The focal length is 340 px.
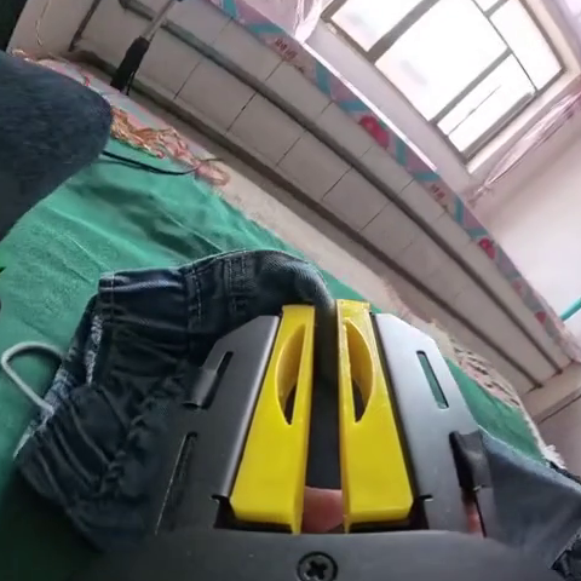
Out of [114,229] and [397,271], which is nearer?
[114,229]

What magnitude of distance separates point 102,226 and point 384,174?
148.9 cm

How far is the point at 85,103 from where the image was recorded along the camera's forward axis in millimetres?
268

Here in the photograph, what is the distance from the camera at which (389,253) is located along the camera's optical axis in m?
2.00

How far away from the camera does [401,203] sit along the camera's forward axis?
1793 mm

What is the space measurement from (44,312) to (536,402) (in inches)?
164.20

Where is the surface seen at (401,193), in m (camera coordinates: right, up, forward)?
(0.596, 0.539, 1.755)

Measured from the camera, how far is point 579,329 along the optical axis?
2.85 metres

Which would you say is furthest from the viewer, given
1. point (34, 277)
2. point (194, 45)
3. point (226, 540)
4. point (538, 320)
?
point (538, 320)

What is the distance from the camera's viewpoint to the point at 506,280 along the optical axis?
211.7 cm

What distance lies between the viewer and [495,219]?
4260 millimetres

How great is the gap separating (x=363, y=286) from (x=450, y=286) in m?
1.31

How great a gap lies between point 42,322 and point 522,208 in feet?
16.81

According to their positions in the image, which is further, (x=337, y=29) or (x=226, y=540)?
(x=337, y=29)

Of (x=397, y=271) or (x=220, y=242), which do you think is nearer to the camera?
(x=220, y=242)

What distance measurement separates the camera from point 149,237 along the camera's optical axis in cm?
62.3

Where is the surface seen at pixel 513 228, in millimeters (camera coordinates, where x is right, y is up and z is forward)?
(3007, 892, 3958)

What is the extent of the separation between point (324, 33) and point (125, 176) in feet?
11.68

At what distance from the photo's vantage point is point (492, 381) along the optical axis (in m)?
1.40

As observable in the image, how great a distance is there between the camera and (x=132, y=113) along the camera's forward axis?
2.930 feet

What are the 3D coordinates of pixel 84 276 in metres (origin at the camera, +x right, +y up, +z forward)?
(-0.311, 0.024, 0.464)

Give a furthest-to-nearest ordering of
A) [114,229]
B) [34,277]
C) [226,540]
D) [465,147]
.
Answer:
1. [465,147]
2. [114,229]
3. [34,277]
4. [226,540]

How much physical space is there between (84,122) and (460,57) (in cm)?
447.7
